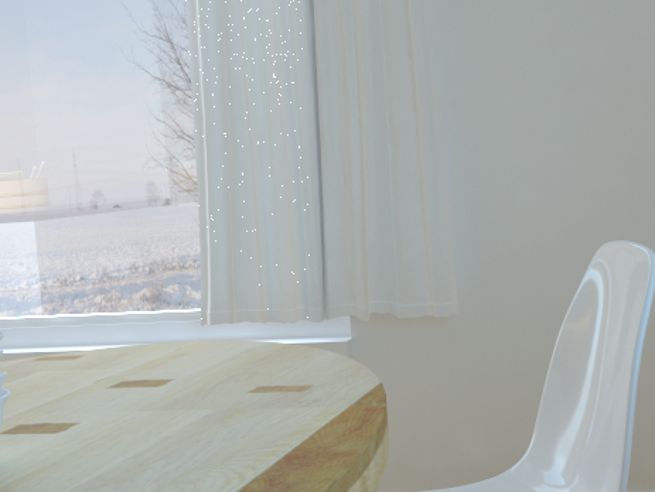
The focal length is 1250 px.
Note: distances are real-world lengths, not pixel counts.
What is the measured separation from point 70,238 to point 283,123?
0.89 metres

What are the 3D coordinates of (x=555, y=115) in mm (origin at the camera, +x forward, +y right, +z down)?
(3472, 637, -366)

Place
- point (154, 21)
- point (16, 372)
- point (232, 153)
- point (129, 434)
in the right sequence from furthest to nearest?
point (154, 21), point (232, 153), point (16, 372), point (129, 434)

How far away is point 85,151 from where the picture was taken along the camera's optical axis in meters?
3.99

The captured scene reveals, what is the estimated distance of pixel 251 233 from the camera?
3643mm

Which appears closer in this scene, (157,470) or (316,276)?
(157,470)

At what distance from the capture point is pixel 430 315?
3535 millimetres

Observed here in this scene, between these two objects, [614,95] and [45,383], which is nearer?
[45,383]

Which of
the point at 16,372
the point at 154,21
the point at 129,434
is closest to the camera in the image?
the point at 129,434

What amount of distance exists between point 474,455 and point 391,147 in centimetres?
93

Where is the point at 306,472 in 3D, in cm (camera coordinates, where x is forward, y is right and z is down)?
(136, -2, 25)

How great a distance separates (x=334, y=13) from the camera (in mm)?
3559

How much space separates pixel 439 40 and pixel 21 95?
138cm

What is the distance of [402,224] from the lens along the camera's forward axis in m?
3.54

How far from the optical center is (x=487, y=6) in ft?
11.5

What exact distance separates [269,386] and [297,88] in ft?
5.83

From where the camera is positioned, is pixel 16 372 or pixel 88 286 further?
pixel 88 286

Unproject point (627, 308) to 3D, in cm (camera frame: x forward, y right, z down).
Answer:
(198, 48, 10)

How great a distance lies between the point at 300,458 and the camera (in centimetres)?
142

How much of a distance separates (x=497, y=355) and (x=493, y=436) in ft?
0.78

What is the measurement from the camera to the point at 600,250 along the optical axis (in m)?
2.12

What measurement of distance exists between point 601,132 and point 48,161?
1.74m

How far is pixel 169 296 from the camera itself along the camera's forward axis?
395cm
